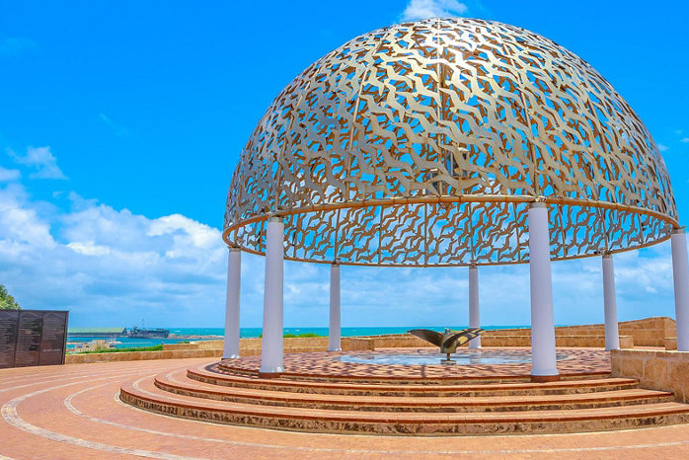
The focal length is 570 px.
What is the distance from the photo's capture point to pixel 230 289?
21.8 m

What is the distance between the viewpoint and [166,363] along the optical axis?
30194mm

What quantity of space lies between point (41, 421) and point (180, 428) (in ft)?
10.9

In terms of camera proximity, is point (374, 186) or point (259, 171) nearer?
point (374, 186)

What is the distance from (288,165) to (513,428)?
10.0 m

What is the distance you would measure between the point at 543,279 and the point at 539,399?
315 centimetres

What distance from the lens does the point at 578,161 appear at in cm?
1531

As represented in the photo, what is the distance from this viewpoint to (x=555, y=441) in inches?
397

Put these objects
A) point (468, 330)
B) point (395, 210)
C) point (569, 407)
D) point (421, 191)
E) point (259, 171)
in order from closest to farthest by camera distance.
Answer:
point (569, 407)
point (421, 191)
point (259, 171)
point (468, 330)
point (395, 210)

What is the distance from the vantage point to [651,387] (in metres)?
12.8

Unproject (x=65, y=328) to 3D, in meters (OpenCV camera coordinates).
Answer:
(-14.51, 5.18, 31.76)

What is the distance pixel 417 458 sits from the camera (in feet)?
30.5

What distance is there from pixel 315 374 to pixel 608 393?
7902mm

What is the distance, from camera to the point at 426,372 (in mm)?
16245

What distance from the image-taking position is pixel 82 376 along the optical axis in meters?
24.4

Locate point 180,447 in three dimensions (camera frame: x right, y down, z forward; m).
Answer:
(-2.87, 3.89, 10.51)

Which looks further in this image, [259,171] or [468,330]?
[468,330]

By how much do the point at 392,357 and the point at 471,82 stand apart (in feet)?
39.1

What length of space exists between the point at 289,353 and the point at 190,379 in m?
10.9

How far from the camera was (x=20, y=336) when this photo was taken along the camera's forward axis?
2992 centimetres

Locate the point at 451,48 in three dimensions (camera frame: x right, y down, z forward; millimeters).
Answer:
(3330, -5531, 17024)

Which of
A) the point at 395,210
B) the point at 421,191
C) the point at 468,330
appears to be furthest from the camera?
the point at 395,210

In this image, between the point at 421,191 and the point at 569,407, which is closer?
the point at 569,407
